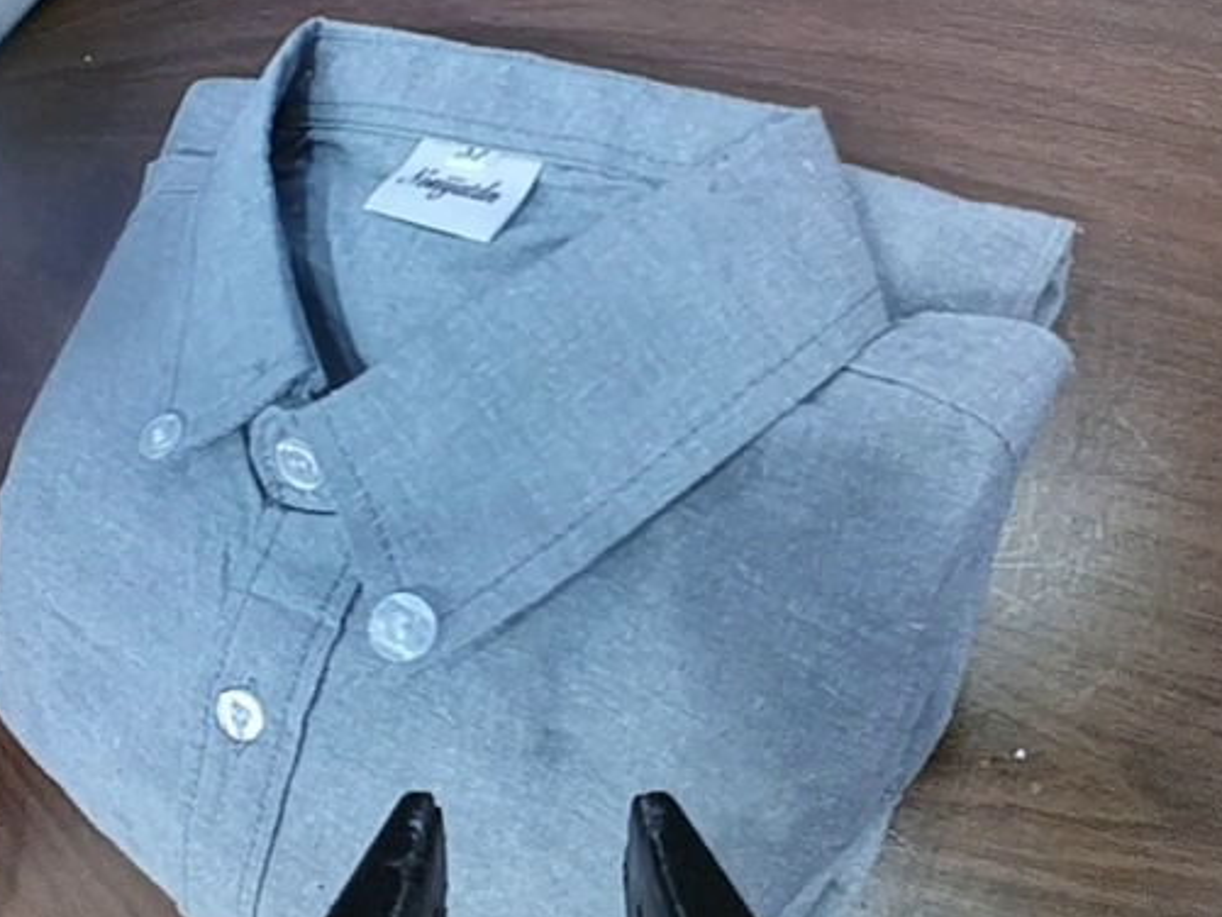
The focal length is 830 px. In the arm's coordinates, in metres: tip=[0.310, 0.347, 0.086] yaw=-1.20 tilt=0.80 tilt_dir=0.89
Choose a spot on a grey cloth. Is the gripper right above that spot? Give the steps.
Grey cloth: at (674, 447)
Going straight down, the gripper lands at: (653, 770)
Gap right in the image ≈ 0.009 m
Gap up in the image ≈ 0.053 m
Image right, in the arm's axes = (cos(yaw), sin(yaw)) = (cos(-1.20), sin(-1.20)) = (0.362, -0.932)
Image up, in the arm's axes = (-sin(yaw), cos(yaw)) = (0.932, 0.362)
Move = gap right × image right + gap up × image up = 0.009 × (0.362, -0.932) + 0.053 × (0.932, 0.362) = (0.053, 0.011) m
Goal = tip + move = (0.310, 0.347) + (0.053, 0.011) = (0.363, 0.358) m
Distance to move = √(0.053² + 0.011²) = 0.054 m
Lined up (within 0.02 m)? 0.054 ≥ 0.02, so no
